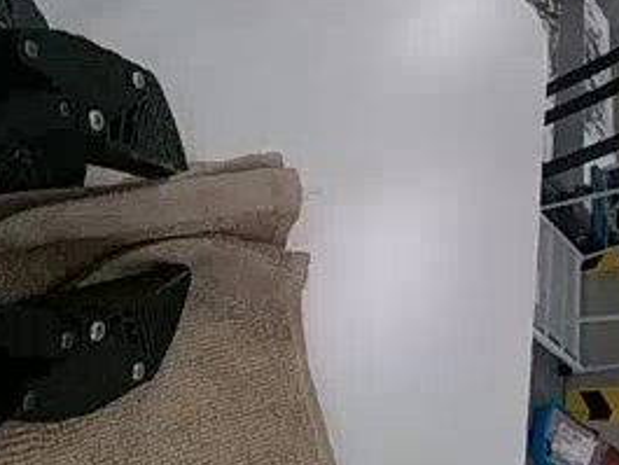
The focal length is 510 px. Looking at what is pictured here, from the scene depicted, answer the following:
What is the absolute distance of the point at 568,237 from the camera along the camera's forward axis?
7.488ft

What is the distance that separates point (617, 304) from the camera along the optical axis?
194.2 cm

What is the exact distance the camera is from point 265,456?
0.241 m

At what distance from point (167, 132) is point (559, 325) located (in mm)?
2031

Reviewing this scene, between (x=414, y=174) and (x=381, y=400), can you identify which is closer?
(x=381, y=400)

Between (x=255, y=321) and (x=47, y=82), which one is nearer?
(x=47, y=82)

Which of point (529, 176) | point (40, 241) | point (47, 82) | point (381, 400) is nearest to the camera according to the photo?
point (47, 82)

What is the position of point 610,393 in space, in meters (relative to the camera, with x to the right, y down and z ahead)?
(1.135, 0.610, 1.804)

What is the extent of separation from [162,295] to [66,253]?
0.148 feet

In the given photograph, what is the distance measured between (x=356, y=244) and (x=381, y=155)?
0.079m

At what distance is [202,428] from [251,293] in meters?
0.063

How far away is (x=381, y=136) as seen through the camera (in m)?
0.378

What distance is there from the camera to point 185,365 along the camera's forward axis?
0.232 m

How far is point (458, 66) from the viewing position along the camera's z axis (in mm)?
475

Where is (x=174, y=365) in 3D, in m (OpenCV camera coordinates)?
(-0.058, 0.058, 0.229)

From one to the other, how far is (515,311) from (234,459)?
0.922 feet

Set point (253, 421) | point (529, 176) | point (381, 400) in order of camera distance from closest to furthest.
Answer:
point (253, 421)
point (381, 400)
point (529, 176)

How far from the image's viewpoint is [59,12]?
0.257 meters

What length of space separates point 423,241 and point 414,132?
0.093 metres

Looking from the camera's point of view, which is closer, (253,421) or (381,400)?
(253,421)

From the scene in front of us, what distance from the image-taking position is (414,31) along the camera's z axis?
1.454ft

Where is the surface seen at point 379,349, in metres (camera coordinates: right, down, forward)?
(0.045, 0.074, 0.321)

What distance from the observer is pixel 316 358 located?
29.0 centimetres
